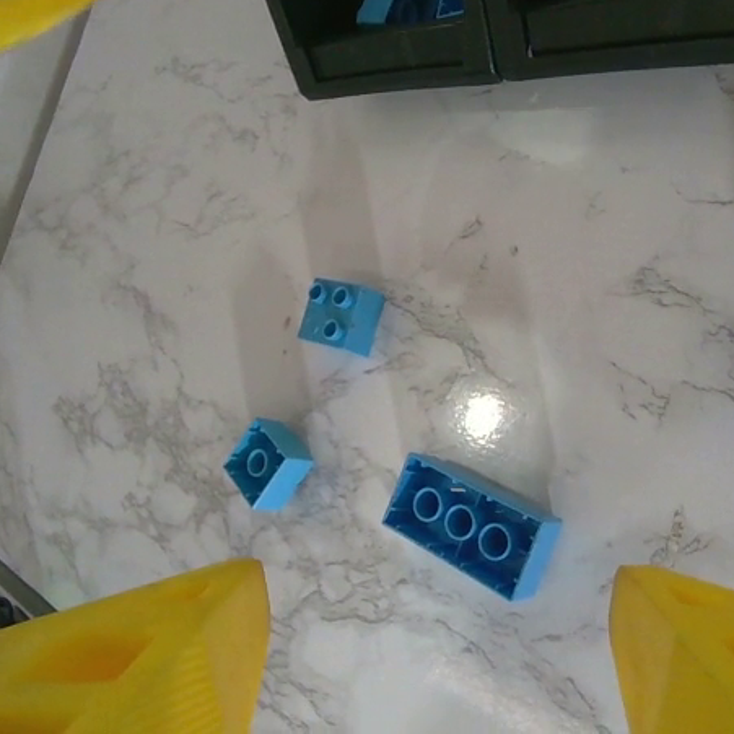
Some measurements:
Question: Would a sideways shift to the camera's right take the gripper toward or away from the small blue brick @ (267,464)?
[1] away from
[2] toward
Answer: 1

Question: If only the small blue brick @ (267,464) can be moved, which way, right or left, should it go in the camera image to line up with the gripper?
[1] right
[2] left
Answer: 1

